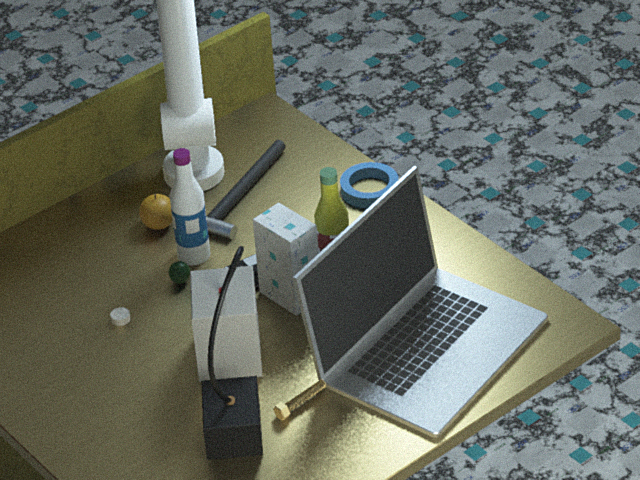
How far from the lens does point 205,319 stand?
3.514 meters

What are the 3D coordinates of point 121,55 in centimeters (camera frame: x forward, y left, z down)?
(570.7, 53.1, -49.4)

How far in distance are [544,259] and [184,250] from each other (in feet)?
4.495

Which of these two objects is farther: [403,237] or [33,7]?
[33,7]

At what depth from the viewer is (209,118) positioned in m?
3.929

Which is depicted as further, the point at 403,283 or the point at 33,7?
the point at 33,7

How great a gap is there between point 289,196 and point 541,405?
3.014ft

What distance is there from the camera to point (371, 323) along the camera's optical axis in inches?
143.74

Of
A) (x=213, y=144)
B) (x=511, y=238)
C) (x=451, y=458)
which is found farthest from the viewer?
(x=511, y=238)

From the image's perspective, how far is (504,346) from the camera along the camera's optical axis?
361.3 cm

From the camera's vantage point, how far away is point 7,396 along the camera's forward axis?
3.604m

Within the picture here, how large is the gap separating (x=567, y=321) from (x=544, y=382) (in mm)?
145

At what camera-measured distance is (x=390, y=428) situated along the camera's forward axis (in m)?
3.494

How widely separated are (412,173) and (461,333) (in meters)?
0.286

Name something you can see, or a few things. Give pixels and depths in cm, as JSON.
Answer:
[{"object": "cap", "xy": [120, 316], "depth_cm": 372.6}]

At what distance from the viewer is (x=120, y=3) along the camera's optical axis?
5.904 metres

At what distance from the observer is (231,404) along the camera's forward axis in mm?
3453

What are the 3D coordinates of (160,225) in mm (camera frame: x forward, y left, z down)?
(3899, 292, -27)
